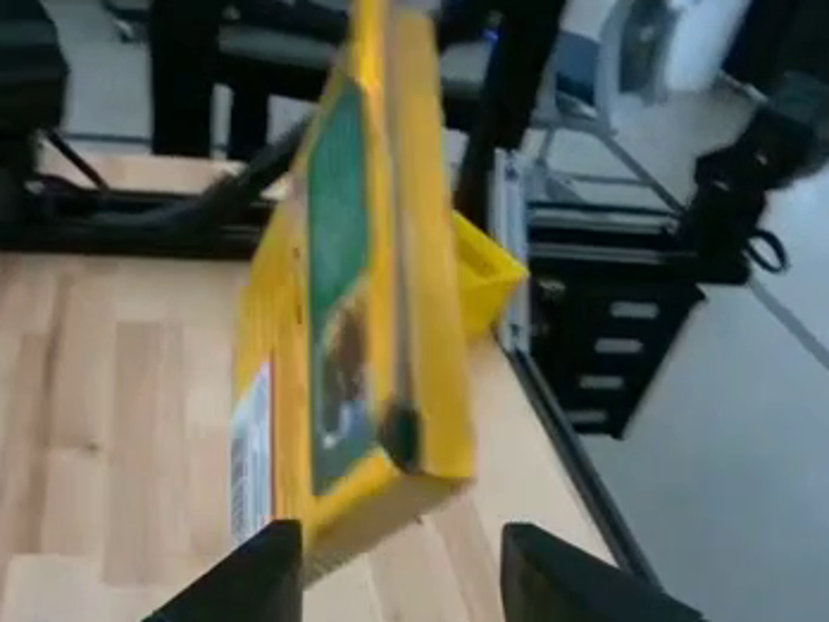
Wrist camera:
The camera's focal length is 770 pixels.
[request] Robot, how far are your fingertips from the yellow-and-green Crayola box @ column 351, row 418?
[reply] Approximately 2.1 cm
